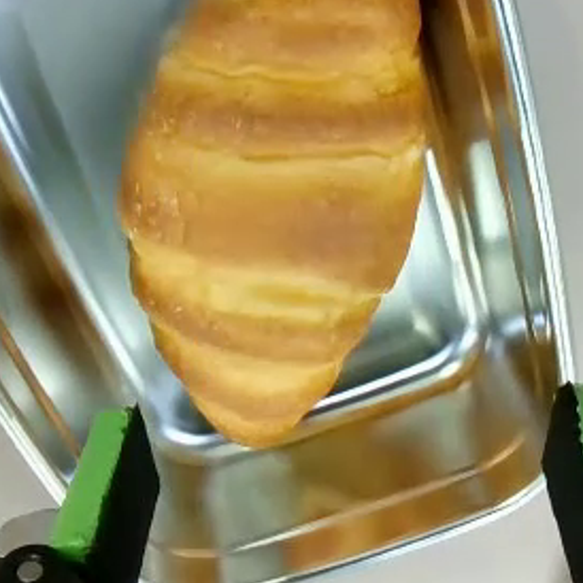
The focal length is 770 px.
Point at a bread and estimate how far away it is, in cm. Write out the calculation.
Pixel: (275, 164)
Edges: (147, 103), (417, 201)
Size in pixels = √((417 − 147)² + (201 − 103)²) = 287 px
Real size ≈ 6.3 cm
Distance = focal length × real size / size in pixels = 770 × 6.3 / 287 = 16.9 cm
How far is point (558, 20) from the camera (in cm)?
19.4
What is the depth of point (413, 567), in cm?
28.2
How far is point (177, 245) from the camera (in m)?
0.165
